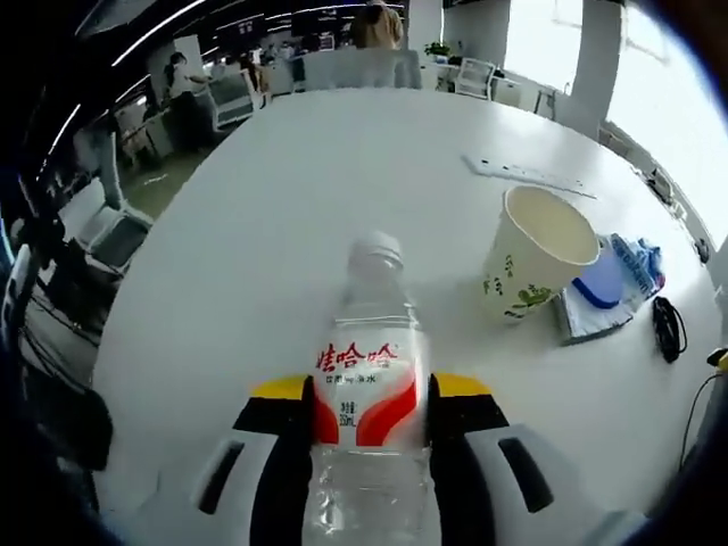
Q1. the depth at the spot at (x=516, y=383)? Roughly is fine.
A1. 128 millimeters

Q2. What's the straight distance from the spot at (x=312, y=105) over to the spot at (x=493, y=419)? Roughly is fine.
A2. 666 millimeters

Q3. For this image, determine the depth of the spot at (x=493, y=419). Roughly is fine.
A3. 63 millimeters

